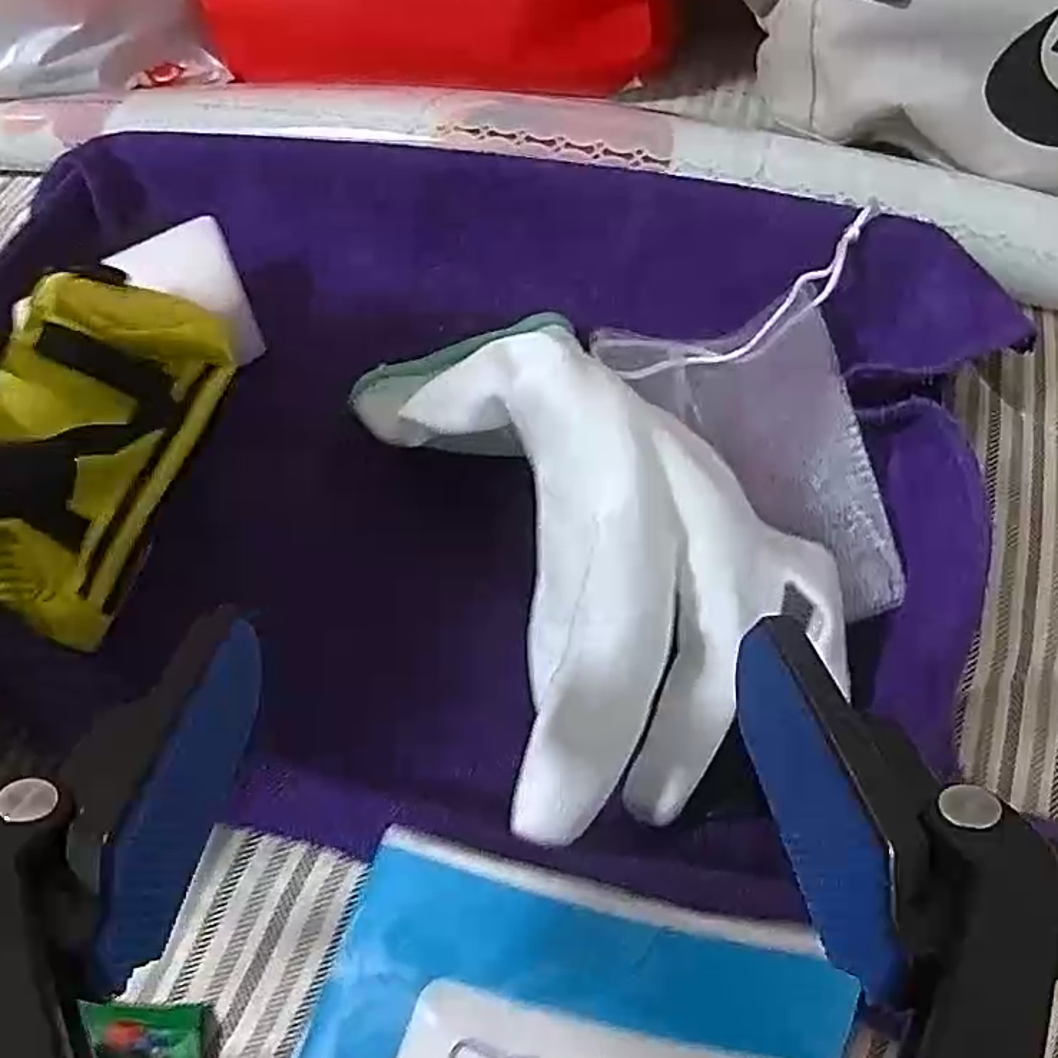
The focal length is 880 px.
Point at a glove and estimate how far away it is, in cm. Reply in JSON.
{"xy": [660, 566], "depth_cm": 16.8}
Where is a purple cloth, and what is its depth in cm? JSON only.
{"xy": [381, 573], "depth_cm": 23.4}
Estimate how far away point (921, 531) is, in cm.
19.1
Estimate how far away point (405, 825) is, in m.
0.158
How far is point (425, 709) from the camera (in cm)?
20.8
